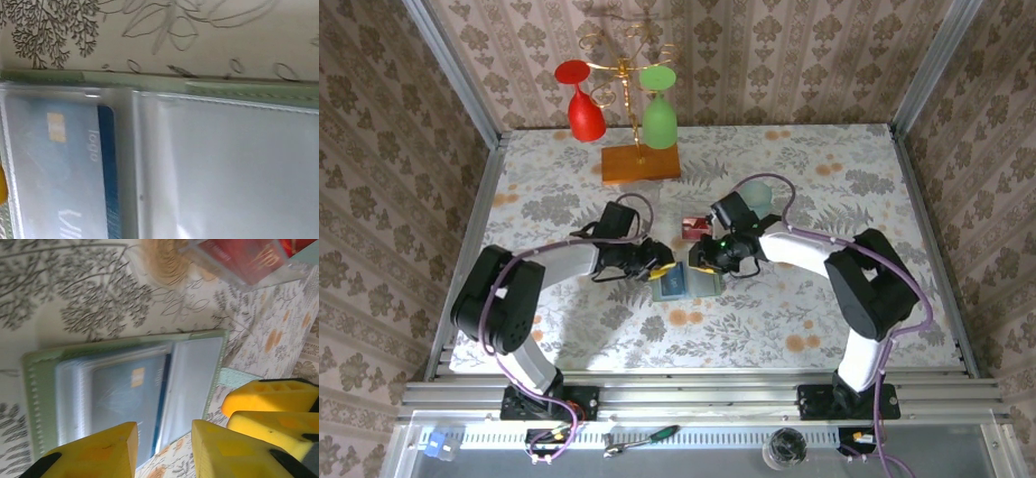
Tell me how far into the scene the blue credit card located at <81, 181> sits, measured from the camera. I need it in m. Just the number.
0.138
please estimate depth for pixel <95, 160>
I need it in m. Just the number.
0.132
Between pixel <2, 76> and pixel <146, 70>, which is at greater depth?
pixel <2, 76>
what depth is pixel <150, 140> at
I need it in m. Just the number.
0.123
What's the camera's distance to pixel <217, 187> in m? Just the number.
0.115
How far away does pixel <146, 42> sit from the point where this was shot in m? Just the number.
0.123
How far away from the viewer does pixel <143, 90> sit in m? Just the number.
0.121
